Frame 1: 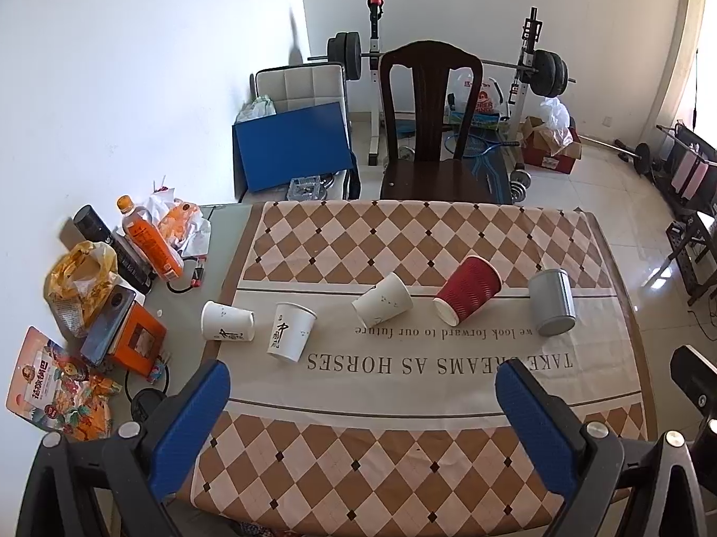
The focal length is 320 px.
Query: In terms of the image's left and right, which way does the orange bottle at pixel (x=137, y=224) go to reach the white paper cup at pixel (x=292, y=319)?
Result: right
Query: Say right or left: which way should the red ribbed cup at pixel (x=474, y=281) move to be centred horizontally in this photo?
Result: left
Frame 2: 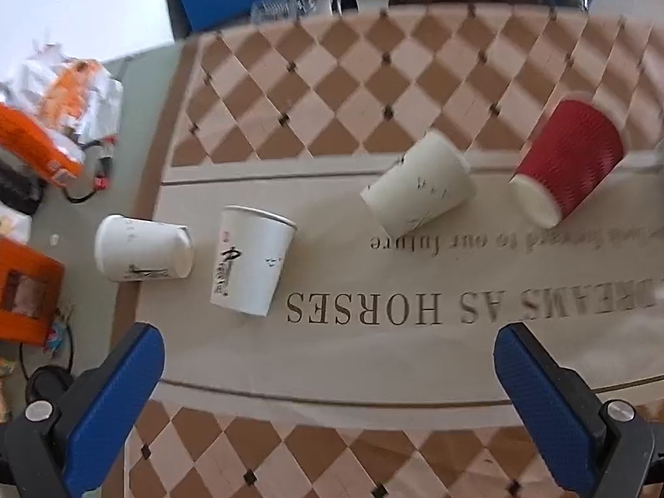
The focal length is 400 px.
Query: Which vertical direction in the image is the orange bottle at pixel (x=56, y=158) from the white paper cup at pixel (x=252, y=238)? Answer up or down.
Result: up
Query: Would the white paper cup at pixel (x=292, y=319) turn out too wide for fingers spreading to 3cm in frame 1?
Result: yes
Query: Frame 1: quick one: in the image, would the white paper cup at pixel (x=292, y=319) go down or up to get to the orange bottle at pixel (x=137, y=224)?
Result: up
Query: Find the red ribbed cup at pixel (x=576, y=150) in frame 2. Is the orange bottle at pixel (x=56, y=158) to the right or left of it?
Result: left
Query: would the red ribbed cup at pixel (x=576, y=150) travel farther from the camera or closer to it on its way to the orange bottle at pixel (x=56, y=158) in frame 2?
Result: farther
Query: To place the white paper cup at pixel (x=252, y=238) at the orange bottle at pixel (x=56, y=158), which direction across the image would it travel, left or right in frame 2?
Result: left
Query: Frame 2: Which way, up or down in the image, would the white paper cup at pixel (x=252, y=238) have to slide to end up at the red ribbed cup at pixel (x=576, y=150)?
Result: up
